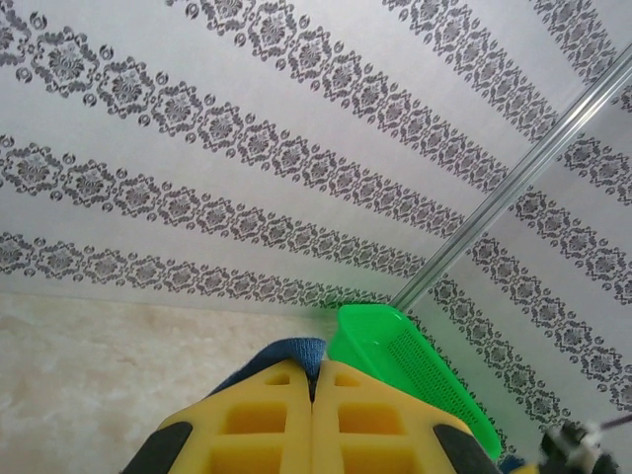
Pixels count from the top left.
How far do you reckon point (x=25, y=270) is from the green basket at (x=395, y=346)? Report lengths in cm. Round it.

~76 centimetres

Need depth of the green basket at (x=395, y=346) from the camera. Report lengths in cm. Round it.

95 centimetres from the camera.

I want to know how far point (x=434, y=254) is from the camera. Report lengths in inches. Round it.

37 inches from the camera.

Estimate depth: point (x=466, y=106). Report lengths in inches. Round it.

Maybe 26 inches.

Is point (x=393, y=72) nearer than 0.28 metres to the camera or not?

No

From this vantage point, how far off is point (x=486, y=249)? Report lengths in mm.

That's 876 millimetres.

